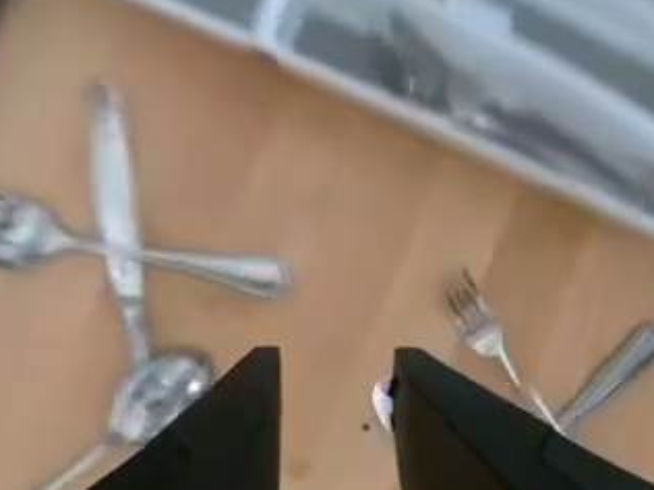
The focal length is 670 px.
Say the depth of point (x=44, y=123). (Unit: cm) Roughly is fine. approximately 35 cm
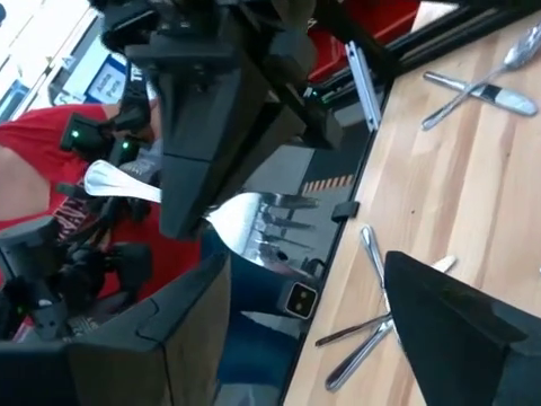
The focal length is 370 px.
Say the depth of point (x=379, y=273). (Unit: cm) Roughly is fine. approximately 46 cm
